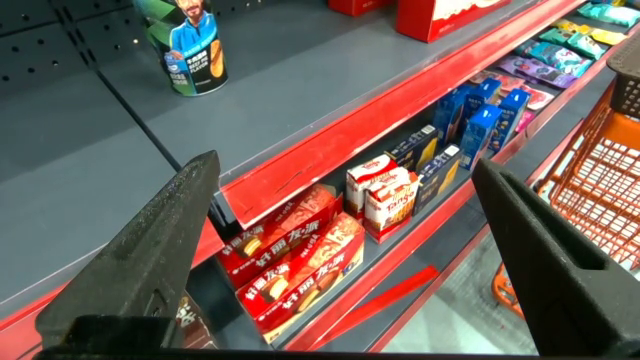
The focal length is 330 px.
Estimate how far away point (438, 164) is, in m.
0.684
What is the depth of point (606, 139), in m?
0.538
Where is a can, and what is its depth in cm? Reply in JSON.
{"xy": [181, 26], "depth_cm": 29.4}
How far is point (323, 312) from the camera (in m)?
0.587
